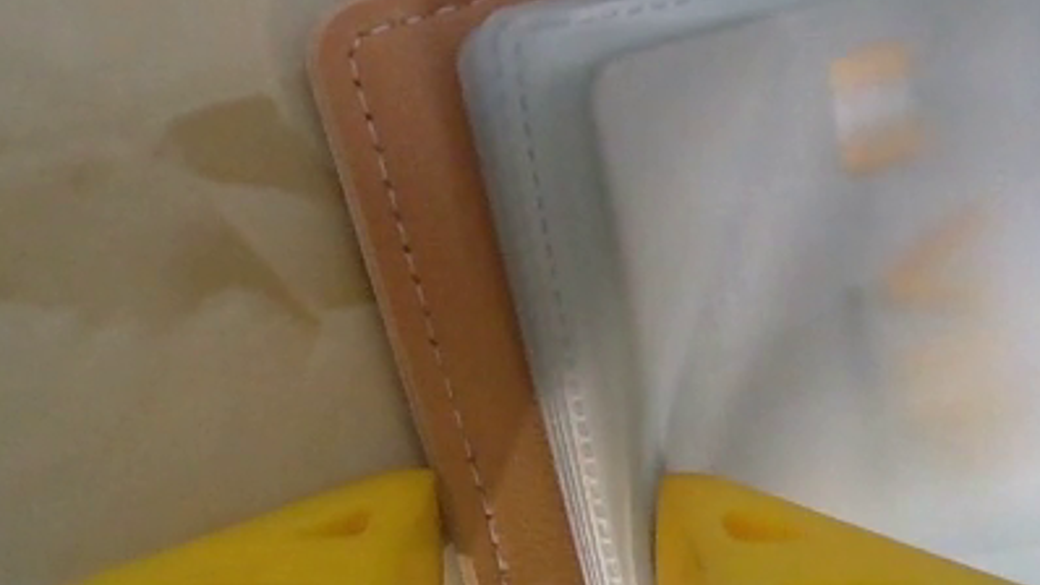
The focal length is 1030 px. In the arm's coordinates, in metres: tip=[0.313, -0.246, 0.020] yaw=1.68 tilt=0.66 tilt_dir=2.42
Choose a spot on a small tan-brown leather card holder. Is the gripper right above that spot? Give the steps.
Small tan-brown leather card holder: at (406, 270)
Spot straight below the gripper: (539, 520)
Offset right in the picture ≈ -0.013 m
Offset up in the picture ≈ 0.024 m
Picture right, in the arm's axes = (cos(yaw), sin(yaw)) = (cos(1.68), sin(1.68)) = (-0.109, 0.994)
Picture up, in the arm's axes = (-sin(yaw), cos(yaw)) = (-0.994, -0.109)
Move = offset right × picture right + offset up × picture up = -0.013 × (-0.109, 0.994) + 0.024 × (-0.994, -0.109) = (-0.022, -0.016) m
Goal = tip + move = (0.313, -0.246) + (-0.022, -0.016) = (0.291, -0.262) m
Distance to move = √((-0.022)² + (-0.016)²) = 0.027 m
Lined up (within 0.02 m)? 0.027 ≥ 0.02, so no
